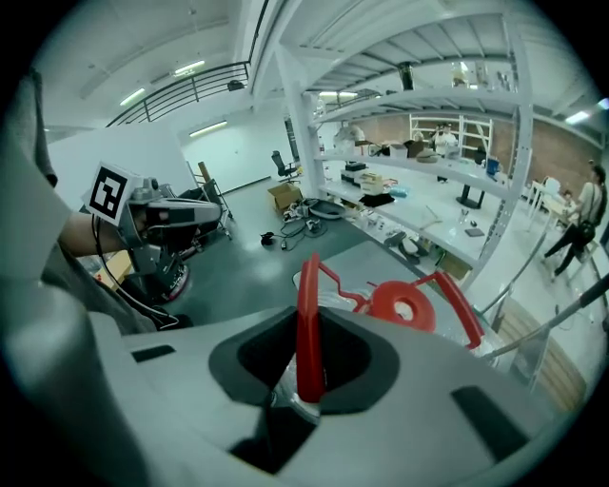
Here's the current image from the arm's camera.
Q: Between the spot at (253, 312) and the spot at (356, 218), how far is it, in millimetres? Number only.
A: 1516
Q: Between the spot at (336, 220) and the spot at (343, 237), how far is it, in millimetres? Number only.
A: 358
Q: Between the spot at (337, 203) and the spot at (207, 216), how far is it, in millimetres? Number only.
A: 2293
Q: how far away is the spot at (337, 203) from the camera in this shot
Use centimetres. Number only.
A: 230.8
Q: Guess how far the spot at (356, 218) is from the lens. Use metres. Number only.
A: 1.741
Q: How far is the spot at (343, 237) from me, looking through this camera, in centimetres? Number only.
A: 141.7
